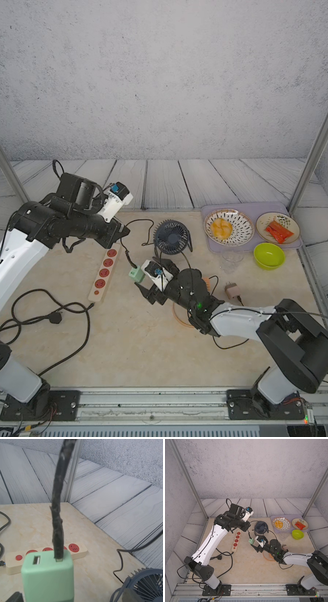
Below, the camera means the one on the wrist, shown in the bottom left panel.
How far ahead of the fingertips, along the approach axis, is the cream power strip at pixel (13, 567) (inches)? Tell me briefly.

Approx. 5.2 inches.

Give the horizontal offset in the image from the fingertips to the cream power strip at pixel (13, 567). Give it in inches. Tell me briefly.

I'd say 5.2 inches left.

